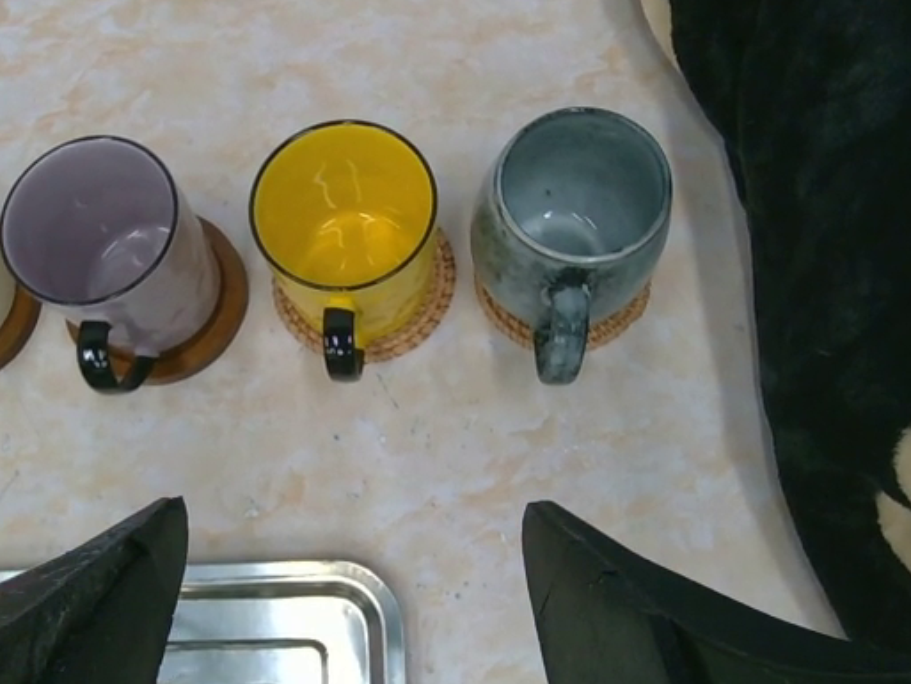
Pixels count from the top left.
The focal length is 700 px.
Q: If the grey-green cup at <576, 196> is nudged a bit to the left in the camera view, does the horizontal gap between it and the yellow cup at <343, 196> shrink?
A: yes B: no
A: A: yes
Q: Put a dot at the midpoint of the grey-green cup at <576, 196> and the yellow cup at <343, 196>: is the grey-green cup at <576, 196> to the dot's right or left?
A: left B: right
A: B: right
